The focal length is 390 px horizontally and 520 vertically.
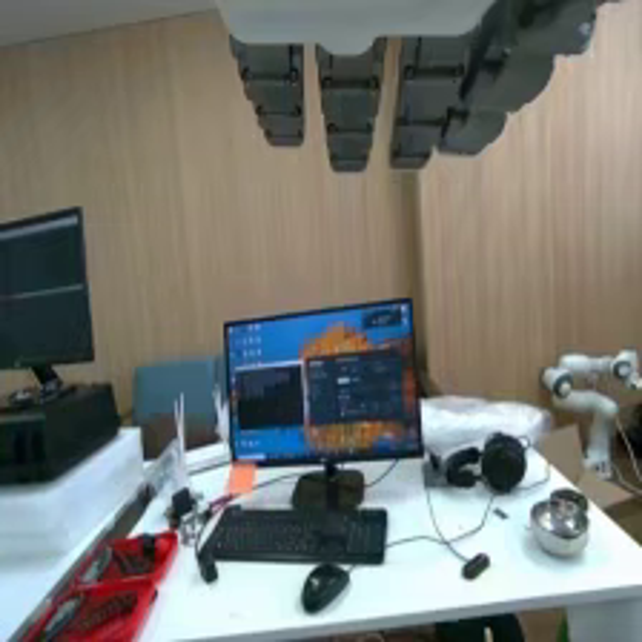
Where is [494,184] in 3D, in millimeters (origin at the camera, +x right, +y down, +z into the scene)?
(1101, -661, 2546)

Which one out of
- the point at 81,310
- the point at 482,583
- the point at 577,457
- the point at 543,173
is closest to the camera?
the point at 482,583

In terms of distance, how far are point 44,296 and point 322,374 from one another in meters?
0.82

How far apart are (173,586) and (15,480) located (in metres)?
0.53

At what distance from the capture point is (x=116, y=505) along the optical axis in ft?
4.02

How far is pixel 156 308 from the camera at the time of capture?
9.619ft

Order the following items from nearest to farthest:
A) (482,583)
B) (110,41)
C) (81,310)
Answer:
(482,583), (81,310), (110,41)

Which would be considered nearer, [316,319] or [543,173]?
[316,319]

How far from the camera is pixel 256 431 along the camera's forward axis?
3.727 ft

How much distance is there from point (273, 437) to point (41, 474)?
614 millimetres

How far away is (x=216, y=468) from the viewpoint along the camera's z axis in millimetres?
1388

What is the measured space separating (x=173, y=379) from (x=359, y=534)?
2.02m

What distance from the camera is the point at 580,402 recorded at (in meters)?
2.43

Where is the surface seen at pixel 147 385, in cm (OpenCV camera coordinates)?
(-120.2, 33.7, 264.7)

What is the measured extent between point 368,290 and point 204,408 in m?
1.29

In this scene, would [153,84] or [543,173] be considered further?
[153,84]

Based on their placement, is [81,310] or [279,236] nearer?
[81,310]

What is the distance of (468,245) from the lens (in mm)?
2570

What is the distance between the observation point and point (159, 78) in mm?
2817

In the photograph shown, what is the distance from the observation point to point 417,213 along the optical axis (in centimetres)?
266.4

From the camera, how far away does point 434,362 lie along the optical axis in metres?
2.62

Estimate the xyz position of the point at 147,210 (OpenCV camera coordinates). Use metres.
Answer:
(-1.310, -0.605, 2.882)

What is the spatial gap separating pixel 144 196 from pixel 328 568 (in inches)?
105.55
